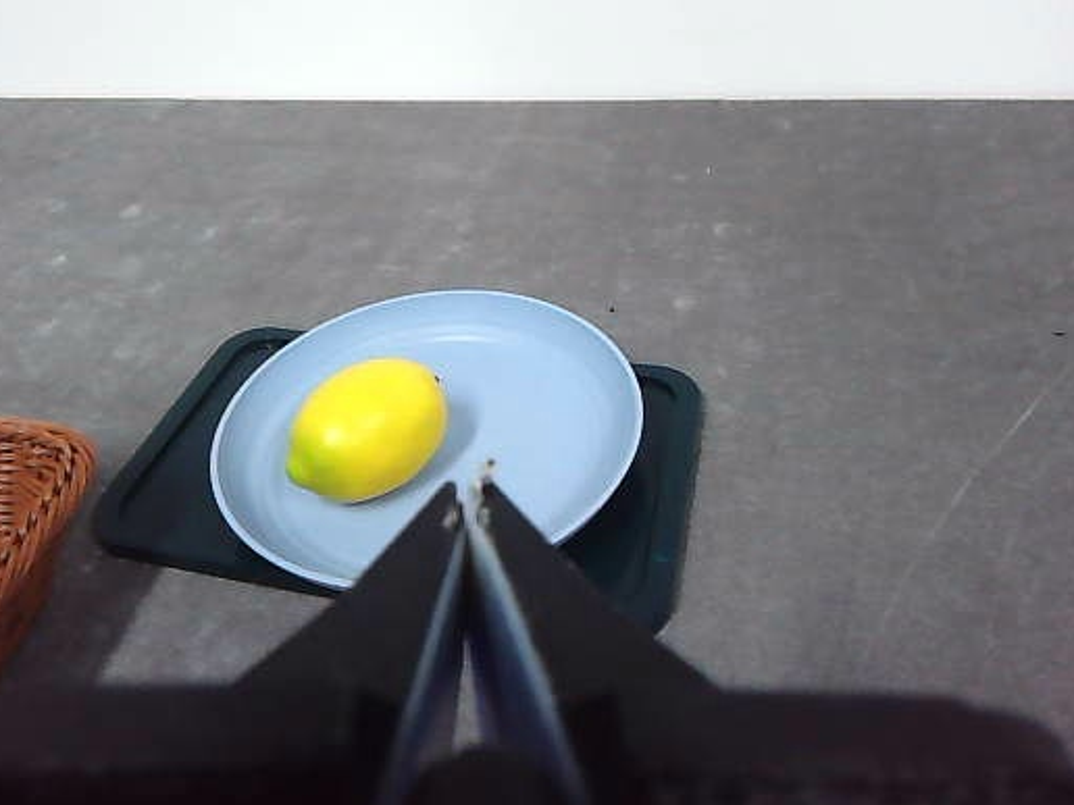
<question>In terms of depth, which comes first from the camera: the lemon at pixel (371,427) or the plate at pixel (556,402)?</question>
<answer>The lemon, I think.</answer>
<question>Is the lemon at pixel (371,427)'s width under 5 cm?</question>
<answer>No</answer>
